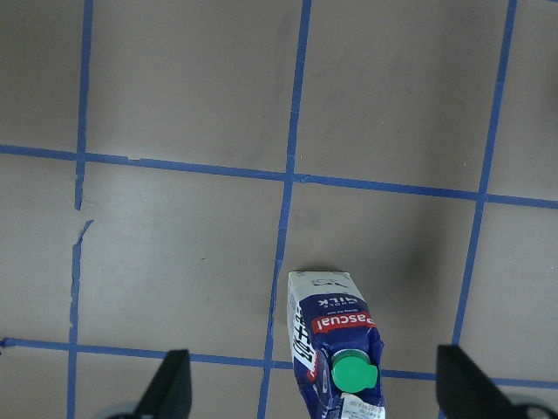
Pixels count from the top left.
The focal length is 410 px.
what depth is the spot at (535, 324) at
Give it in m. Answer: The spot at (535, 324) sits about 0.52 m away.
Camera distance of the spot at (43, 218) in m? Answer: It's about 0.48 m away.
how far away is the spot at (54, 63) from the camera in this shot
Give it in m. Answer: Somewhere near 0.46 m.
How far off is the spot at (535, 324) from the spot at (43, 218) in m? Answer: roughly 0.63 m
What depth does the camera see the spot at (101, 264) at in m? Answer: About 0.49 m.
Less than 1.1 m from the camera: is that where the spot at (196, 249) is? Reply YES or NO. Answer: YES.
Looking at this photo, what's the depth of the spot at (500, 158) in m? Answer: It's roughly 0.49 m from the lens.
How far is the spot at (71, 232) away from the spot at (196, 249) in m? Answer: I'd say 0.15 m.
